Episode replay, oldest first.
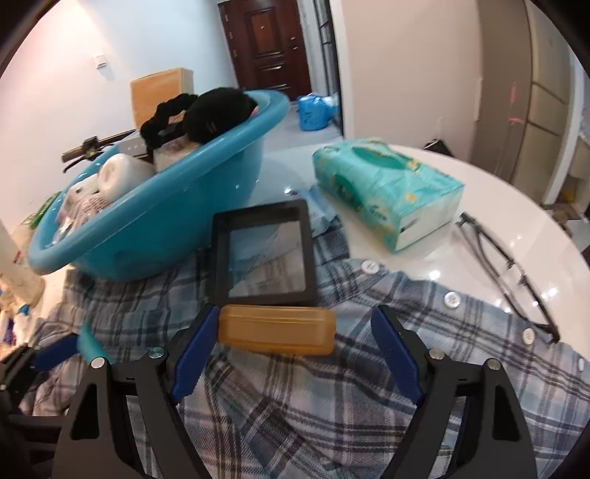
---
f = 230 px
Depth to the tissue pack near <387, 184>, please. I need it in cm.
Maybe 14.9 cm.
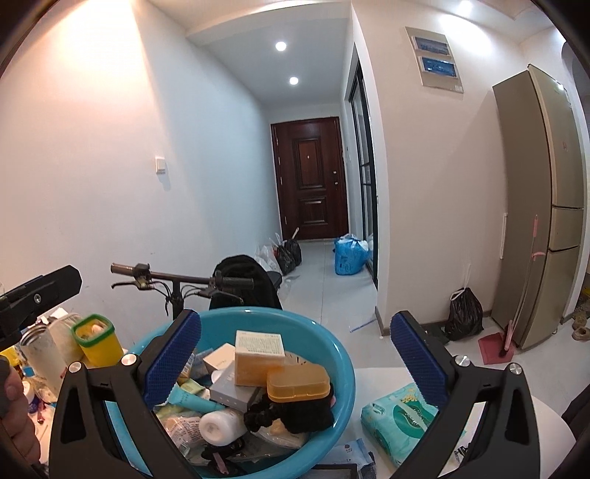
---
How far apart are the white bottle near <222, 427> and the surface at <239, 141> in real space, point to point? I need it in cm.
Best guess: 250.9 cm.
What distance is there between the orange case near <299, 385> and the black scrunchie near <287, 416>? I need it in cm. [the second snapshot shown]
approx 3.5 cm
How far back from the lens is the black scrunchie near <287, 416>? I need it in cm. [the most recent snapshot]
Close to 16.8 cm.
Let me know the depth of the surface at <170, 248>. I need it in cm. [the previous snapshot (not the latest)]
Maybe 15.1 cm.
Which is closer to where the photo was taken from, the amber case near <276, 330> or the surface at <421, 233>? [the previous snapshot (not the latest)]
Closer: the amber case near <276, 330>
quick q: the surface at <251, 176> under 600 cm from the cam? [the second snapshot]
yes
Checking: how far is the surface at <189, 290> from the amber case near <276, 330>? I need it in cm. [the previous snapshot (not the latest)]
It's about 9.7 cm.
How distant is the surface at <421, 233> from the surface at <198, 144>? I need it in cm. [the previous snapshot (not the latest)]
Somewhere around 18.2 cm.
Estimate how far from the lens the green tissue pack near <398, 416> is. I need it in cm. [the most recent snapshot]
Maybe 19.3 cm.
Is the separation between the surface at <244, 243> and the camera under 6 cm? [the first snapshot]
no
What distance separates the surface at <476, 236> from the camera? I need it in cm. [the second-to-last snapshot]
It's about 15.5 cm away.
